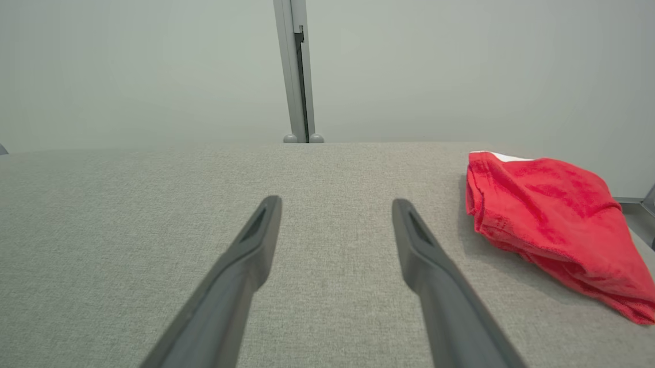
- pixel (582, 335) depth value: 18.8 cm.
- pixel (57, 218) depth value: 32.3 cm.
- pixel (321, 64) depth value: 64.9 cm.
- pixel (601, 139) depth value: 66.4 cm.
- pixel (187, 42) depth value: 64.9 cm.
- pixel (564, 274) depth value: 21.0 cm.
